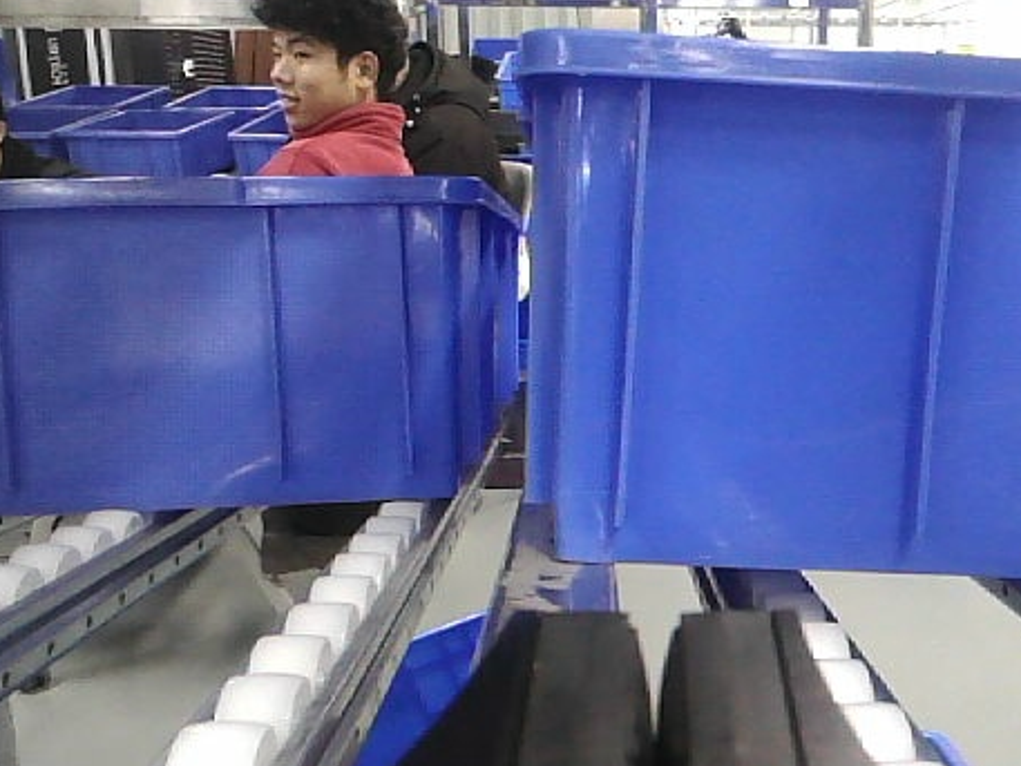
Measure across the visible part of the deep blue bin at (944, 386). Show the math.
True size ≈ 17.6 cm
Endpoints: (938, 571), (955, 57)
Size in the image = √((955 - 938)² + (571 - 57)²) = 514 px
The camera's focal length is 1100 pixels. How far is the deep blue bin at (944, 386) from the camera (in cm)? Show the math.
Distance from the camera = focal length · true size / size in the image = 1100 · 17.6 / 514 = 37.7 cm
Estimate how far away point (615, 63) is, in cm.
33.7
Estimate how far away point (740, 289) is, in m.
0.370
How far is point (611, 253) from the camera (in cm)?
35.9
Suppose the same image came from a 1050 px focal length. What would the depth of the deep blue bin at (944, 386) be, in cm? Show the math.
Distance from the camera = focal length · true size / size in the image = 1050 · 17.6 / 514 = 36.0 cm
